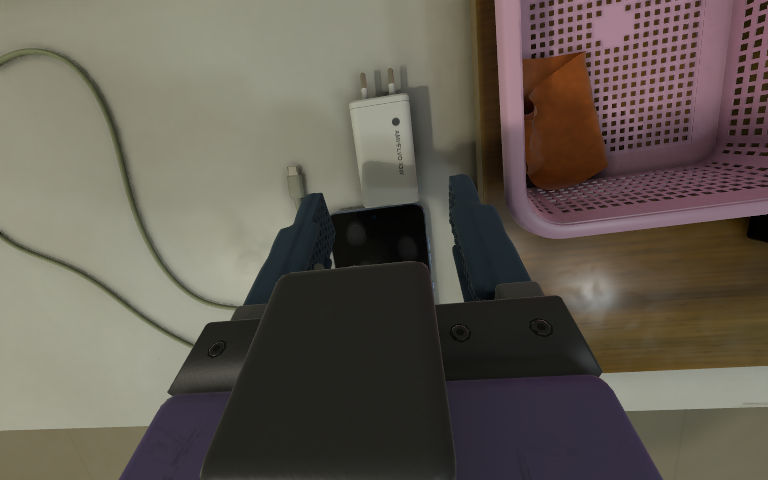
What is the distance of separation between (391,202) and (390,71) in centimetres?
8.3

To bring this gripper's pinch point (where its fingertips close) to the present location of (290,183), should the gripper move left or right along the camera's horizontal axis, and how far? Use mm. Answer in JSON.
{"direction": "left", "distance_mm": 73}

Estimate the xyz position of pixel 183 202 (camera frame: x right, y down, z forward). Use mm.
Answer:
(-164, -31, 236)

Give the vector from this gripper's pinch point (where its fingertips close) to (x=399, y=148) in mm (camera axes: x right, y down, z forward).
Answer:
(8, -40, 27)

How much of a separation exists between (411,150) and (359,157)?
0.111 feet

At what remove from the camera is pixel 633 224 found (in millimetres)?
135

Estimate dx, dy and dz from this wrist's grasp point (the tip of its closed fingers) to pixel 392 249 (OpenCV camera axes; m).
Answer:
(0.004, 0.026, 0.065)

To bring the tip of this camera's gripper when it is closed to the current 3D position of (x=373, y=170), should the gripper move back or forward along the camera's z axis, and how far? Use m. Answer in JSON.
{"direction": "forward", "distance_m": 0.032}

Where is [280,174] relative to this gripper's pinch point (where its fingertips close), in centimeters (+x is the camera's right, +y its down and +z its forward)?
(-8.2, -3.2, 6.6)

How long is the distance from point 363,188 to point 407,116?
53mm

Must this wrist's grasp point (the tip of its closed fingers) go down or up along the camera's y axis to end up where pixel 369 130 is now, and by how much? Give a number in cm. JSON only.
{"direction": "up", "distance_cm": 5.1}

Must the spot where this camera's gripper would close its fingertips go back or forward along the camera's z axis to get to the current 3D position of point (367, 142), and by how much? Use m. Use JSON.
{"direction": "forward", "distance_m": 0.028}

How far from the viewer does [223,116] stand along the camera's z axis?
216mm

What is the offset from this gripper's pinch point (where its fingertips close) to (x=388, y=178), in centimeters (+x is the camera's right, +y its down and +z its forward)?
(0.1, -2.2, 3.3)

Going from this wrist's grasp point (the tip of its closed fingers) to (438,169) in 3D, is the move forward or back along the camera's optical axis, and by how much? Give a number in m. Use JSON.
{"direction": "forward", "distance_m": 0.055}

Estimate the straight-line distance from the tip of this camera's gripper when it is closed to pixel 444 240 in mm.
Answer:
84

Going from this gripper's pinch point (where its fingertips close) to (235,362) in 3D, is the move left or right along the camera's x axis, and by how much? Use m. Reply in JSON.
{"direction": "left", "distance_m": 0.038}

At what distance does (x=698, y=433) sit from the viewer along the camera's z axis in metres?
0.741

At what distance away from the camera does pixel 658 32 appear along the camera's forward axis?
6.47 inches

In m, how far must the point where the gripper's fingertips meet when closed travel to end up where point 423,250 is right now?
0.074
